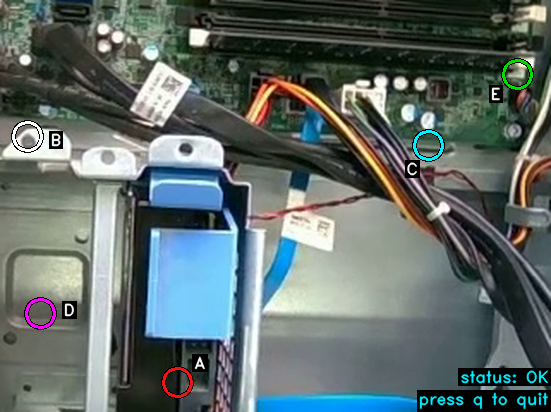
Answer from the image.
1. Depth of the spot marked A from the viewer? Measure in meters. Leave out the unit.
0.165
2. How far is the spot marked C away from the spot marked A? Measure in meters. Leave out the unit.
0.198
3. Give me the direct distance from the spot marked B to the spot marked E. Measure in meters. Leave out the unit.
0.247
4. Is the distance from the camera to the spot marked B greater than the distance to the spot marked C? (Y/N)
N
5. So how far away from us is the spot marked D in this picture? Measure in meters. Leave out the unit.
0.299
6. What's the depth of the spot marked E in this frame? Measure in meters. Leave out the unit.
0.327
